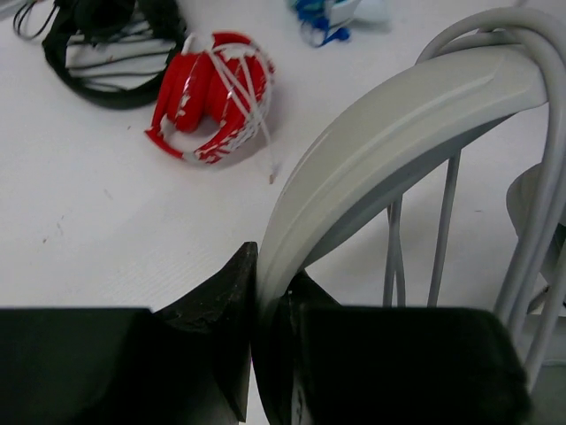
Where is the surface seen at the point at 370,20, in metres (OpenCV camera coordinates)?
(0.115, -0.255, 0.451)

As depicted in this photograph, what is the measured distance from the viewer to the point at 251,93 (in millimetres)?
355

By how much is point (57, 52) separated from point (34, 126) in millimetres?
95

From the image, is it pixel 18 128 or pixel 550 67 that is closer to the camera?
pixel 550 67

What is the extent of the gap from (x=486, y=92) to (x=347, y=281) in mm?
315

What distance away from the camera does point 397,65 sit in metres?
0.463

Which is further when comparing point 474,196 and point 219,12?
point 219,12

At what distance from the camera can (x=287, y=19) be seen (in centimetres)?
48.4

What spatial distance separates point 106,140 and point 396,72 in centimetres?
38.3

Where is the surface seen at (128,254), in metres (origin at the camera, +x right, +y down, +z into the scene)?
(-0.171, 0.043, 0.383)

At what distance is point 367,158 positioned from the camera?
0.273 feet

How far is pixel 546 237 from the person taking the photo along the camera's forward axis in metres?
0.090

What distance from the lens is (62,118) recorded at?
1.422 feet

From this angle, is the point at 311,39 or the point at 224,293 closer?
the point at 224,293

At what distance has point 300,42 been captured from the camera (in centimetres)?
47.2

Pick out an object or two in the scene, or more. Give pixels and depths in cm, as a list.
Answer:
- headband (398, 115): 8.5 cm

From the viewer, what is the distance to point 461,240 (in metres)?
0.393

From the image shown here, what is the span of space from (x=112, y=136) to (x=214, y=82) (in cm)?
15.7
